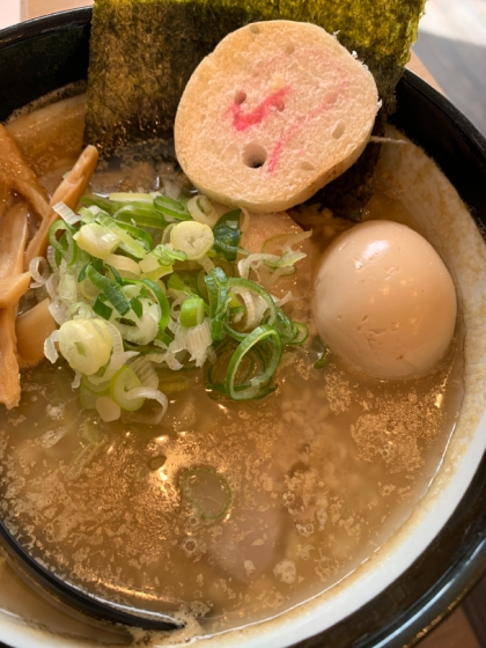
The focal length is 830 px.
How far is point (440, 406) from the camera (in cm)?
27.2
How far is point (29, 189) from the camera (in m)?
0.293
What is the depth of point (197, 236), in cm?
26.9
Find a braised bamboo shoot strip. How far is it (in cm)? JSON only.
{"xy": [65, 197], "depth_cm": 28.4}
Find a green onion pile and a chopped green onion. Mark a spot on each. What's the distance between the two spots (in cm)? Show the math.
Green onion pile: pixel (162, 300), depth ≈ 25.9 cm
Chopped green onion: pixel (263, 377), depth ≈ 26.3 cm
Gap across the image ≈ 4.0 cm
Depth gap = 26.3 - 25.9 = 0.4 cm
Distance = √(gap across the image² + depth gap²) = √(4.0² + 0.4²) = 4.0 cm
